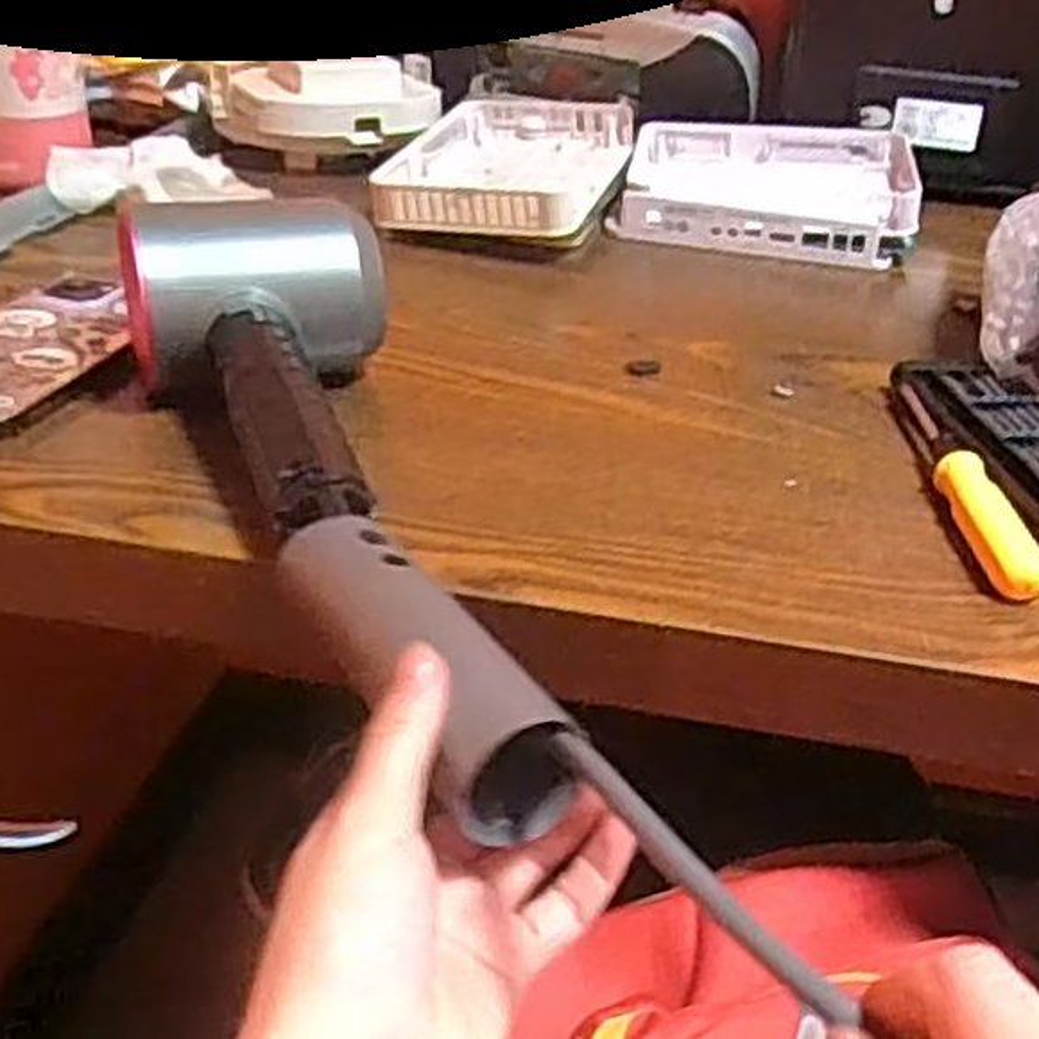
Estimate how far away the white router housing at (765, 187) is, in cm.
78.3
